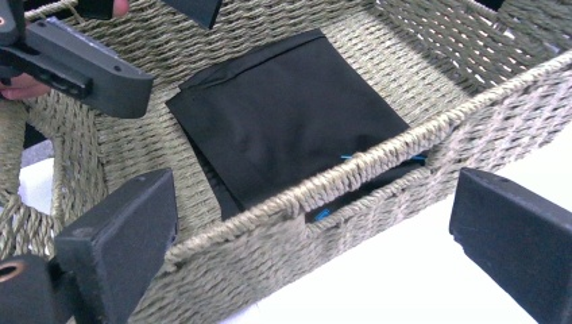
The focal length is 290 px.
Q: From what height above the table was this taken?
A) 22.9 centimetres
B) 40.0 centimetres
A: A) 22.9 centimetres
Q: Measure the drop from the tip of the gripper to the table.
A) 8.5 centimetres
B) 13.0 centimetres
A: B) 13.0 centimetres
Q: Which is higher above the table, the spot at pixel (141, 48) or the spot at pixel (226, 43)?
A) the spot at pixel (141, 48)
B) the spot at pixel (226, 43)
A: A) the spot at pixel (141, 48)
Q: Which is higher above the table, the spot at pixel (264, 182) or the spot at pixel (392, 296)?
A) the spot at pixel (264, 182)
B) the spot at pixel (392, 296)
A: A) the spot at pixel (264, 182)
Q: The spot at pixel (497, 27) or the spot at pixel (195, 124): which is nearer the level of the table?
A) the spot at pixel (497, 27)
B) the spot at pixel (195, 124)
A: B) the spot at pixel (195, 124)
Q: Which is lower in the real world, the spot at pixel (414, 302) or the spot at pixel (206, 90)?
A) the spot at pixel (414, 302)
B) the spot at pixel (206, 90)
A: A) the spot at pixel (414, 302)
